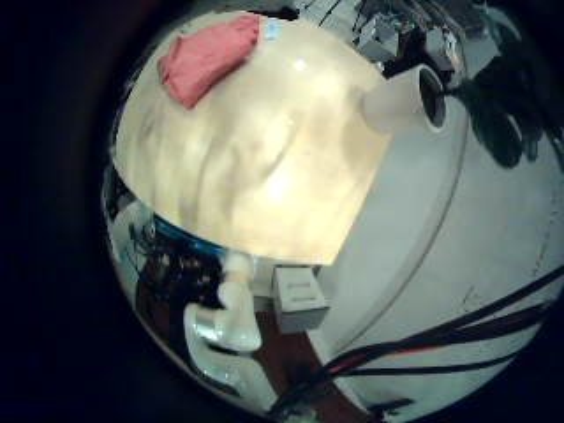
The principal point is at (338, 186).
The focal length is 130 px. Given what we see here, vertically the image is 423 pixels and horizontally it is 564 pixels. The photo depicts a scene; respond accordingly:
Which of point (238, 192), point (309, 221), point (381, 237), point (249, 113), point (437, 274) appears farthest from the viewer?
point (381, 237)

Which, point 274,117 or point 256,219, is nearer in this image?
point 274,117

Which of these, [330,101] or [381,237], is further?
[381,237]

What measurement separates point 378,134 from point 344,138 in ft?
0.466

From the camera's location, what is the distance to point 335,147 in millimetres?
391

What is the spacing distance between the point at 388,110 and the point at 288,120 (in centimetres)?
26.7

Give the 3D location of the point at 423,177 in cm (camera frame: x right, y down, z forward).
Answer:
(54.5, -5.9, 75.0)

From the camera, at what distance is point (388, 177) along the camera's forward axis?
38.72 inches

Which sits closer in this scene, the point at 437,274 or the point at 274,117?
the point at 274,117

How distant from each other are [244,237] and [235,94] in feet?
1.284

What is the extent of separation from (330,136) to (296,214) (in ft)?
0.826

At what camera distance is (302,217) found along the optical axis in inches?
15.47

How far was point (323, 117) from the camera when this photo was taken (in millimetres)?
352

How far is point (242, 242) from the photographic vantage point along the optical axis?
1.054ft

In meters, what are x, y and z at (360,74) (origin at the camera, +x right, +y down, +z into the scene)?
(0.076, -0.382, 0.365)

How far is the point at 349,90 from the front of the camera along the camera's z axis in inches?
14.37

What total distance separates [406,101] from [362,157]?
0.227 meters

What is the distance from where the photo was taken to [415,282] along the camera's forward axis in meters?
0.559

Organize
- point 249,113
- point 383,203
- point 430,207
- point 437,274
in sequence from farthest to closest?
point 383,203 > point 430,207 > point 437,274 > point 249,113

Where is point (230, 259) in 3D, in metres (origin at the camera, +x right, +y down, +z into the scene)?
(-0.316, 0.215, 0.283)

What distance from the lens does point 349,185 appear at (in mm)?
445

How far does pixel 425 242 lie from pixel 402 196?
330mm

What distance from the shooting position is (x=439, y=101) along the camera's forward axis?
0.956 feet
